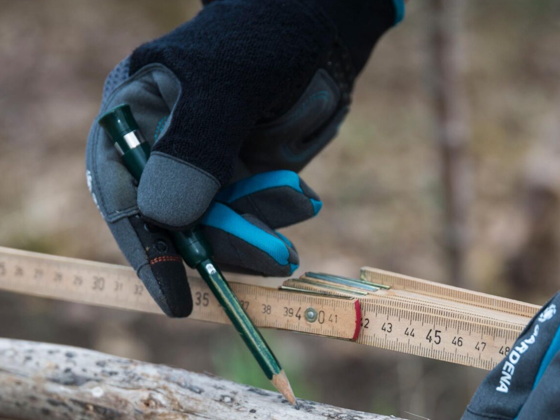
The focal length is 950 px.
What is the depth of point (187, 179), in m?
0.37
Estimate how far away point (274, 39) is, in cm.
39.3
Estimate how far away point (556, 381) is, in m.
0.31
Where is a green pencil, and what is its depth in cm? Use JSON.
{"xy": [194, 249], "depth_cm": 39.8}
